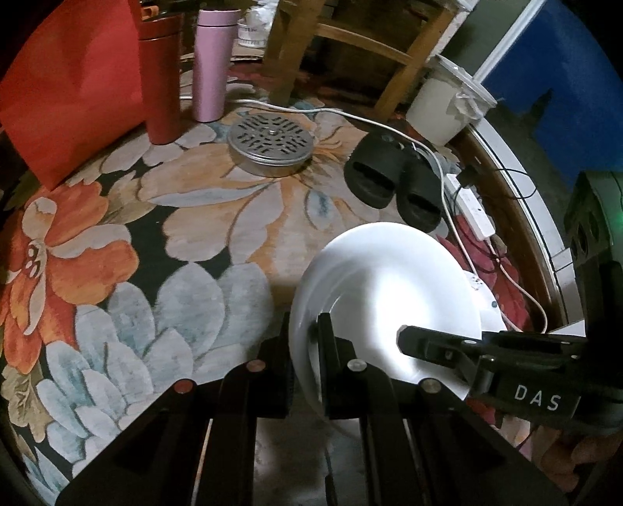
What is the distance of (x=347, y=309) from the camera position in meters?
0.135

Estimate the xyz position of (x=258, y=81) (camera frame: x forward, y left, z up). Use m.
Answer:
(0.469, 0.129, 0.443)

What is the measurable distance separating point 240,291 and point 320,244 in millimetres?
124

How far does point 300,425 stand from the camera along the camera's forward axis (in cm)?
21.8

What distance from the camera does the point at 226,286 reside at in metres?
0.261

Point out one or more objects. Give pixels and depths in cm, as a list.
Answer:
- white plate (386,296): 13.9 cm

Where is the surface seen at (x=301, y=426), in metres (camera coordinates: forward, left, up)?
(0.218, 0.010, -0.185)

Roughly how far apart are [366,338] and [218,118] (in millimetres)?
437

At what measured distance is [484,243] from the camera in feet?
1.537

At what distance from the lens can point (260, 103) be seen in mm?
394

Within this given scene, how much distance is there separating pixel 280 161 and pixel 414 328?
0.279 meters

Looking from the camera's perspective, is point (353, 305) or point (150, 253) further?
point (150, 253)

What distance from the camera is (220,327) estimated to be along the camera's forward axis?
24.0cm

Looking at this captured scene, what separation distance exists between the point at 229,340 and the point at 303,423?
12.4 cm

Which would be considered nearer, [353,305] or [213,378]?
[353,305]

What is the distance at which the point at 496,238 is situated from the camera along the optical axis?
0.512 metres

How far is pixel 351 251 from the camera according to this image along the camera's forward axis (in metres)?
0.120

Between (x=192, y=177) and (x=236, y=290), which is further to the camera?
(x=192, y=177)
